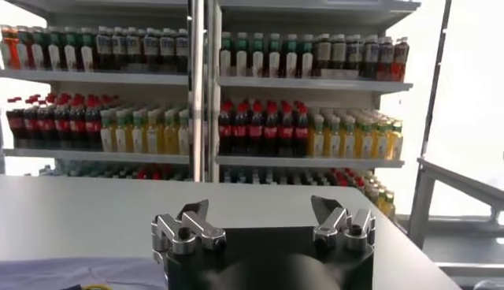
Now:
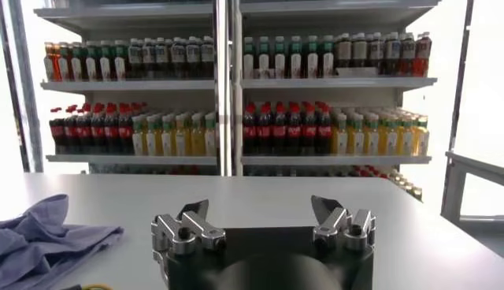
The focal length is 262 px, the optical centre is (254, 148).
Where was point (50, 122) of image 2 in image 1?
[8, 113]
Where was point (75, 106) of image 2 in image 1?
[38, 96]
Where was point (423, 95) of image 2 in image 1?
[399, 100]
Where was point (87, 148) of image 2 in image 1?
[49, 143]
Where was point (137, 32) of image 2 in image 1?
[107, 20]
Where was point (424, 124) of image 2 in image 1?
[399, 129]
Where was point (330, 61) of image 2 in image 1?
[309, 61]
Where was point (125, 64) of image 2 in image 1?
[93, 53]
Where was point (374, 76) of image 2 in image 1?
[352, 78]
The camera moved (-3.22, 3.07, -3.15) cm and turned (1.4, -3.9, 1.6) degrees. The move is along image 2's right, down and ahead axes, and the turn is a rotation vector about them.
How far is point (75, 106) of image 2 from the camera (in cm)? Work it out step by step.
Same point in image 1: (38, 96)
Lens distortion: small
With the camera's turn undone = (38, 96) rotated by (-1.4, 3.9, -1.6) degrees = (66, 111)
Shift in x = 66 - 75 = -9 px, too small to triangulate
Depth by eye ≈ 139.8 cm
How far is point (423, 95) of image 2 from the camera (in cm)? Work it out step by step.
Same point in image 1: (399, 100)
Lens distortion: small
With the camera's turn undone = (399, 100) rotated by (-1.4, 3.9, -1.6) degrees = (421, 100)
Shift in y = 100 - 95 = 5 px, too small to triangulate
Depth by eye ≈ 130.3 cm
